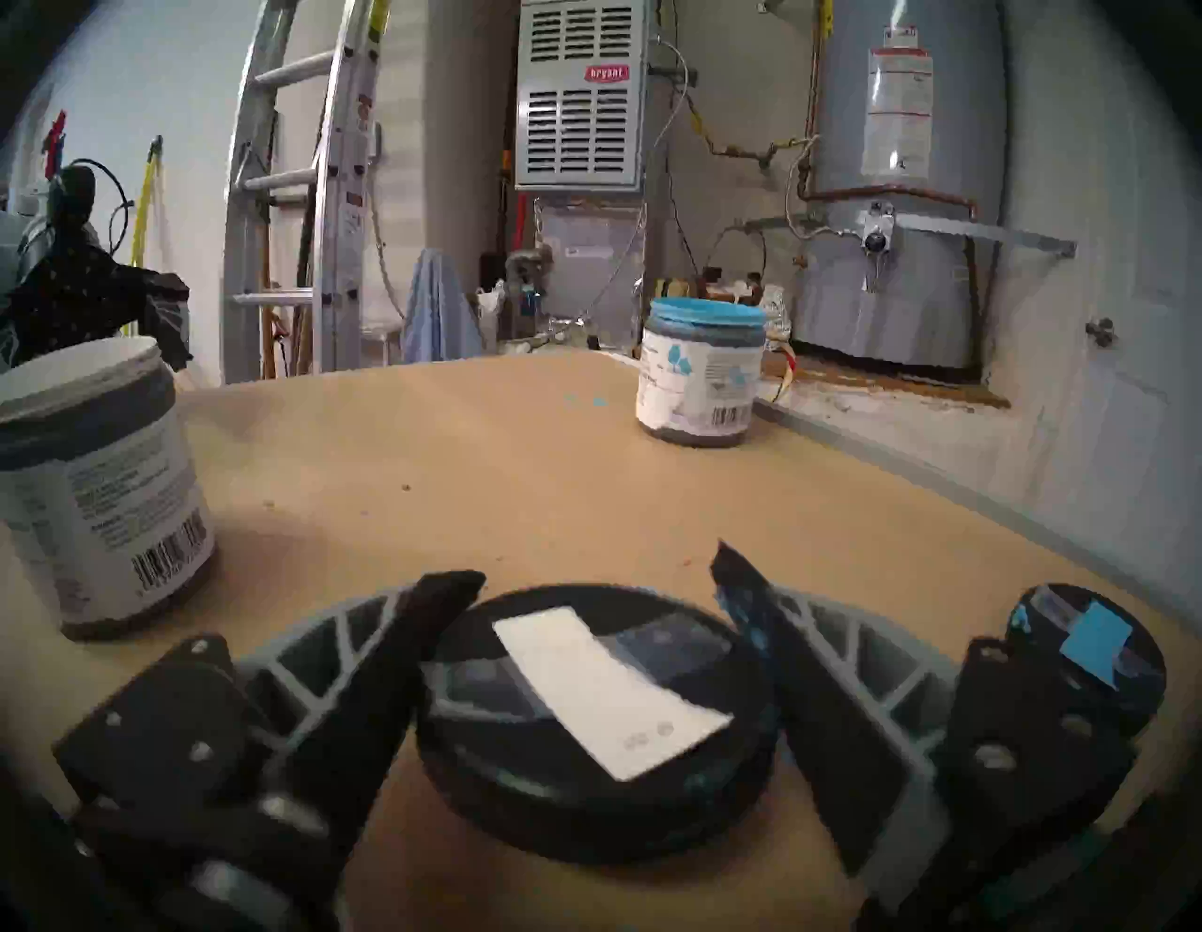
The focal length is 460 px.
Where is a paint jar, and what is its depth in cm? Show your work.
Position in the image: (703, 347)
Edge pixels: (641, 365), (757, 380)
Size in the image = √((757 - 641)² + (380 - 365)²) = 117 px
Real size ≈ 6.8 cm
Depth = focal length × real size / size in the image = 460 × 6.8 / 117 = 26.7 cm
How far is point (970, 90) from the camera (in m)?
0.96
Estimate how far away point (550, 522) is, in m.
0.19
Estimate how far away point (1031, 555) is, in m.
0.17
